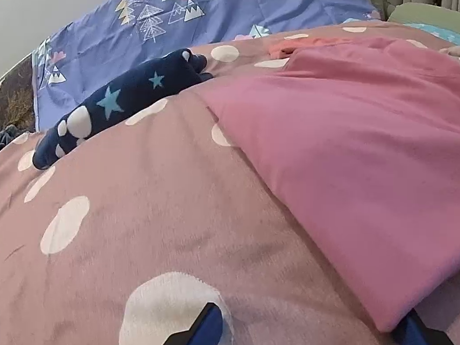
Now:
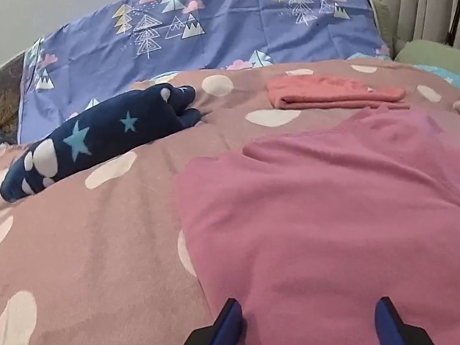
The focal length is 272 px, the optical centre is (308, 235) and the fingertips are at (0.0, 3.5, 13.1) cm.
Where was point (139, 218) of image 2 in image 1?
[180, 131]
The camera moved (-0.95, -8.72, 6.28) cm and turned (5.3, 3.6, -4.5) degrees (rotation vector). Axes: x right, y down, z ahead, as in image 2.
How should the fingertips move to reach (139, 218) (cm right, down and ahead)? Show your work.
In image 1: (180, 131)
Lens distortion: too large to triangulate
Depth by eye ≈ 18.0 cm
Right of the camera ≈ -13.1 cm
Down from the camera ≈ -1.3 cm
From the fingertips = (right, down, depth) − fingertips = (-13.1, -1.3, 18.0) − (0.0, 3.5, 13.1) = (-13.1, -4.8, 4.9) cm
Between the fingers? no
